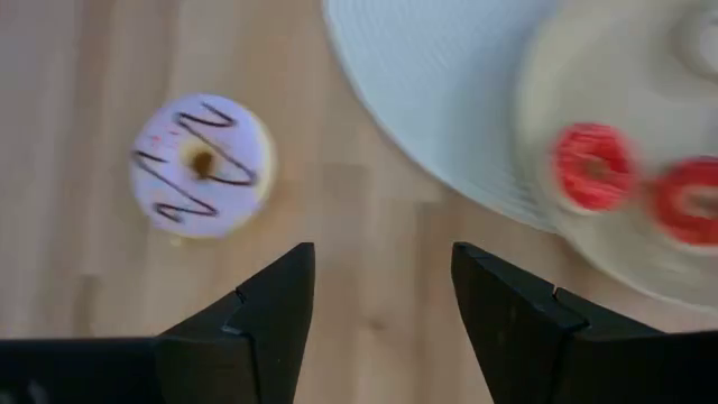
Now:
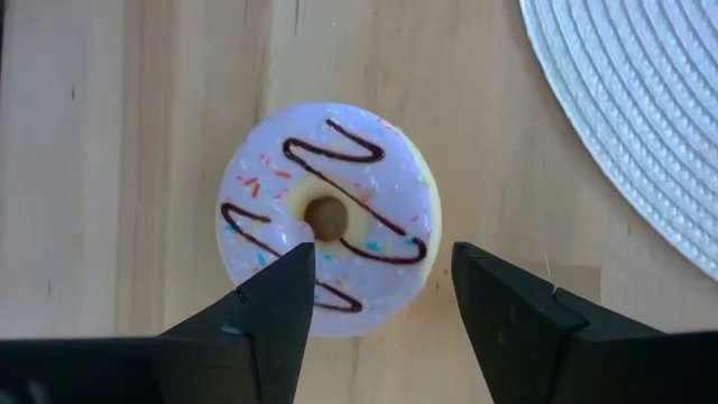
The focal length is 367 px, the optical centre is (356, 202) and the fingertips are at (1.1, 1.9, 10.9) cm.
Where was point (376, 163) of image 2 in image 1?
[231, 127]
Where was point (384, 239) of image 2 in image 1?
[231, 171]
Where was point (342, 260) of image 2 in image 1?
[207, 185]
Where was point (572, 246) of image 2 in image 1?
[351, 156]
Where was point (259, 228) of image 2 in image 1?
[158, 166]
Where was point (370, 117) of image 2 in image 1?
[228, 102]
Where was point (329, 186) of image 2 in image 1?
[202, 139]
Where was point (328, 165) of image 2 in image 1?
[202, 128]
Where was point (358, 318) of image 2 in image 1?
[216, 221]
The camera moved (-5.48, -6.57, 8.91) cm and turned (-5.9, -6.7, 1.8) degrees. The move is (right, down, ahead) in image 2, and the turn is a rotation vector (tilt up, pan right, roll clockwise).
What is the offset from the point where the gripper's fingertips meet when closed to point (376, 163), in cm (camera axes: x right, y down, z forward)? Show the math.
Match in image 1: (231, 127)
Lens distortion: small
Without the rotation = (231, 127) rotated by (5.9, 6.7, -1.8) degrees = (272, 93)
Parallax in x = 272 - 376 = -104 px
Pixels from centre = 272 - 356 = -84 px
Depth = (focal length × move right - pixels from centre × move ahead) / parallax = (367 × (-5.48) - (-84) × 8.91) / (-104) = (-2011.16 - (-748.44)) / (-104) = -1262.72 / (-104) = 12.1 cm
Right of the camera = (x - centre x) × depth / focal length = (376 - 356) × 12.1 / 367 = 0.7 cm
Down from the camera = (y - centre y) × depth / focal length = (163 - 202) × 12.1 / 367 = -1.3 cm
From the fingertips = (right, down, depth) - fingertips = (0.7, -1.3, 12.1) - (1.1, 1.9, 10.9) = (-0.4, -3.2, 1.2) cm
Would the fingertips close on that exact spot? no
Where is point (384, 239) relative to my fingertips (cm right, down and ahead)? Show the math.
Match in image 1: (231, 171)
Lens distortion: small
Without the rotation = (231, 171) rotated by (5.9, 6.7, -1.8) degrees = (274, 137)
Parallax in x = 274 - 384 = -110 px
Pixels from centre = 274 - 356 = -82 px
Depth = (focal length × move right - pixels from centre × move ahead) / parallax = (367 × (-5.48) - (-82) × 8.91) / (-110) = (-2011.16 - (-730.62)) / (-110) = -1280.54 / (-110) = 11.6 cm
Right of the camera = (x - centre x) × depth / focal length = (384 - 356) × 11.6 / 367 = 0.9 cm
Down from the camera = (y - centre y) × depth / focal length = (239 - 202) × 11.6 / 367 = 1.2 cm
From the fingertips = (right, down, depth) - fingertips = (0.9, 1.2, 11.6) - (1.1, 1.9, 10.9) = (-0.2, -0.7, 0.7) cm
Would the fingertips close on that exact spot? maybe
